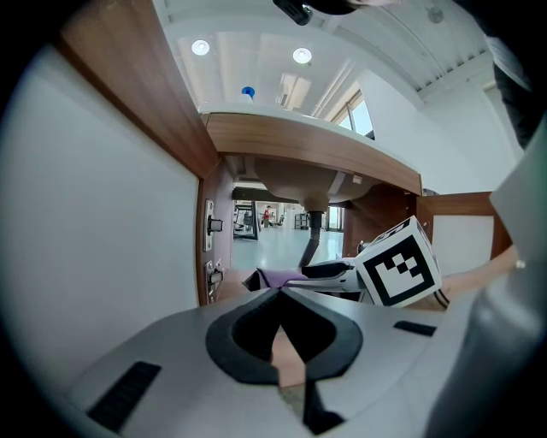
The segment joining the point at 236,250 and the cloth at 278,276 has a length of 1190 mm.
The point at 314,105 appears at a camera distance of 4066 mm.
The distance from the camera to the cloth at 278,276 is 207 mm.
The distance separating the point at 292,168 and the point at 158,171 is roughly 257 mm.
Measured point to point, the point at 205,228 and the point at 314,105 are 6398 mm apart.
